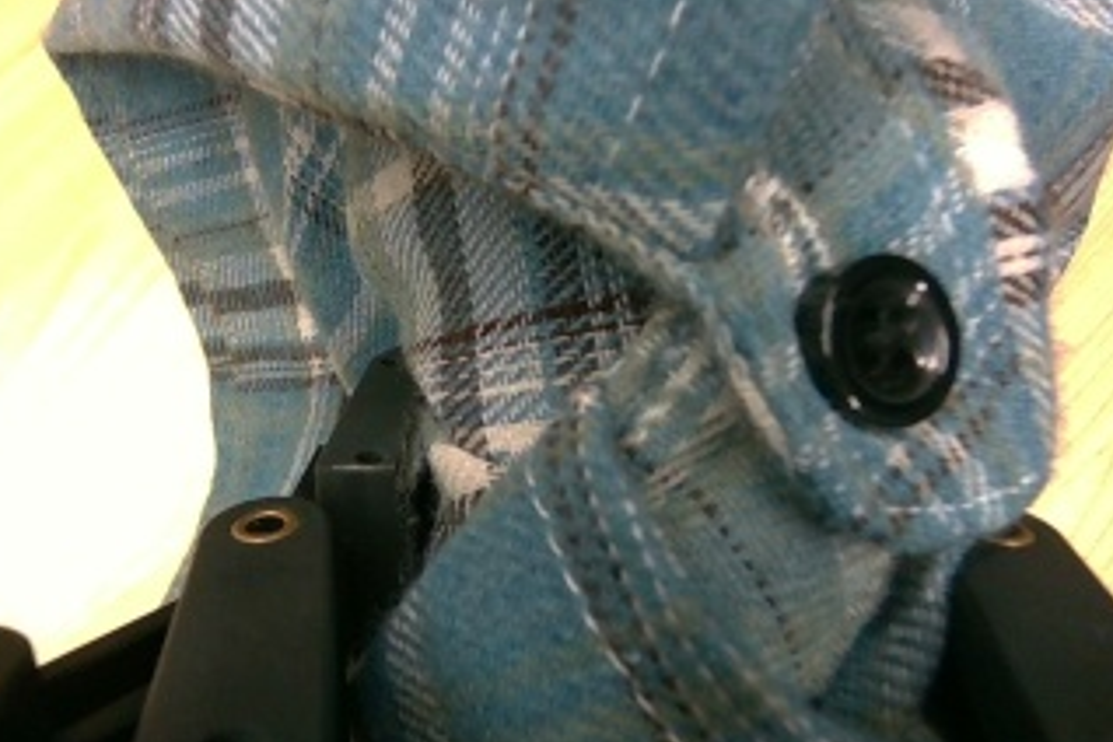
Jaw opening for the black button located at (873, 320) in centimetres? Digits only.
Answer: 1.2
